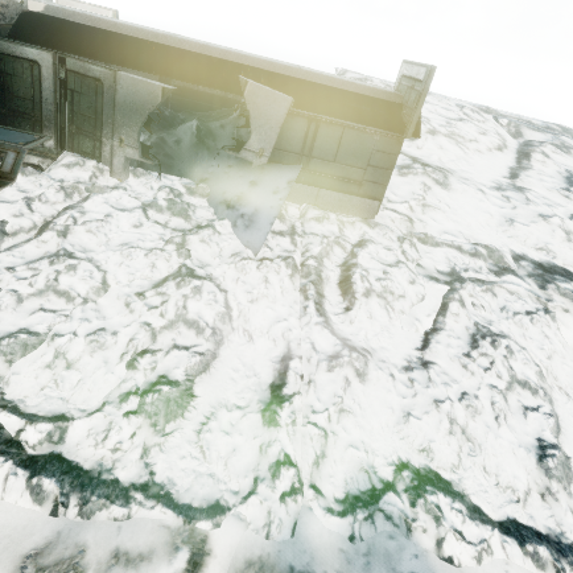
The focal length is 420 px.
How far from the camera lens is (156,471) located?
229 inches

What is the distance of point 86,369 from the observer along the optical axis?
6.57 m

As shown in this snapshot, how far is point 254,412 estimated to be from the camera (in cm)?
675

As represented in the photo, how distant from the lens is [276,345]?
7.89 meters

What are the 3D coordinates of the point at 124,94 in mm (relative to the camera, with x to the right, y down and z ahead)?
(-3795, -4529, 9551)

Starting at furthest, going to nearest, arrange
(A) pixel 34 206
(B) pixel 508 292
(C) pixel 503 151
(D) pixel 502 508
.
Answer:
(C) pixel 503 151, (B) pixel 508 292, (A) pixel 34 206, (D) pixel 502 508

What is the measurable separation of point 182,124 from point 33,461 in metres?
10.2

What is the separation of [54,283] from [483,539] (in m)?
7.73

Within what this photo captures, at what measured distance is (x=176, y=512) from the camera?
5452 mm

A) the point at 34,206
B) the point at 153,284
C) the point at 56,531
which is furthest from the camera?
the point at 34,206

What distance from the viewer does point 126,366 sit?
6703mm

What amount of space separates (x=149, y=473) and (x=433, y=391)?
4.94 m

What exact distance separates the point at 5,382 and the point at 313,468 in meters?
4.61

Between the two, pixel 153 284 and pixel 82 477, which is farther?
pixel 153 284

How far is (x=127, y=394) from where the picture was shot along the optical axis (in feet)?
20.9

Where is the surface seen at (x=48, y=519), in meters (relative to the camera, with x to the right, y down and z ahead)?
(-2.75, 2.67, 5.07)

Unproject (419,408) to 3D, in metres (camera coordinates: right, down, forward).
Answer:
(2.30, 2.08, 7.54)

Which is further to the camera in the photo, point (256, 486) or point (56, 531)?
point (256, 486)

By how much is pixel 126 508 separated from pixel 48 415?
1.73 m

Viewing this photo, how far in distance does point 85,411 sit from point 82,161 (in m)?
7.05

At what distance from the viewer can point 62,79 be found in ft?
33.4

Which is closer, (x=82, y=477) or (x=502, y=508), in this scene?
(x=82, y=477)

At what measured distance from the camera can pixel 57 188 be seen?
9520 millimetres
